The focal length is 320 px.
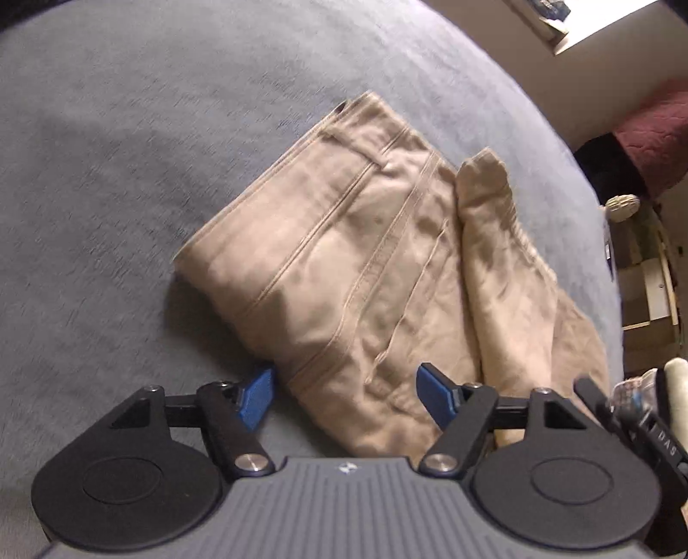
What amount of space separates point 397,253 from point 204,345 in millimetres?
110

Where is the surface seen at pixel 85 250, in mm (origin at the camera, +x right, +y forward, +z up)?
(-115, 108, 17)

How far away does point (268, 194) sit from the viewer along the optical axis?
0.143 m

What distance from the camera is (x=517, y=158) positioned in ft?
1.156

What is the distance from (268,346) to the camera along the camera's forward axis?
13.0cm

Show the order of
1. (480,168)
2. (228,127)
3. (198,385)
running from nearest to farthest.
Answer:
1. (198,385)
2. (228,127)
3. (480,168)

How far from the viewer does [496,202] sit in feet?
0.722

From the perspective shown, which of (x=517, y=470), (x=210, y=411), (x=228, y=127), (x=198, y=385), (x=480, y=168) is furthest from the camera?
(x=480, y=168)

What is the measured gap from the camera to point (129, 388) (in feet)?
0.343

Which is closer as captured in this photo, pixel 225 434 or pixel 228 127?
pixel 225 434

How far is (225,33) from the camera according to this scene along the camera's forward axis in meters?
0.178

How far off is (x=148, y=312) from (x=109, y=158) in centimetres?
8.4

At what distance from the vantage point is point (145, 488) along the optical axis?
1.75 inches

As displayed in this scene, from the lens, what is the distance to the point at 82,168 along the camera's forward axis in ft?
0.368

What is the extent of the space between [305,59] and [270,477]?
26.8cm

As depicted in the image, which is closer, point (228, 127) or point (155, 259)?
point (155, 259)

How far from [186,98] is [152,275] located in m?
0.111

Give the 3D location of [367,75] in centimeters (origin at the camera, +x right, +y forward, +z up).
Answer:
(1.9, 23.9, 18.9)

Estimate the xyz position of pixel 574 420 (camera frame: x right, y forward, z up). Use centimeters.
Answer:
(6.2, 6.7, -3.6)

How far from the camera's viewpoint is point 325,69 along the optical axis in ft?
0.703

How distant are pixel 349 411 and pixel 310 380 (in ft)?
0.076

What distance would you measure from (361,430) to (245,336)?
69 millimetres

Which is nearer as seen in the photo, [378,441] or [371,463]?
[371,463]
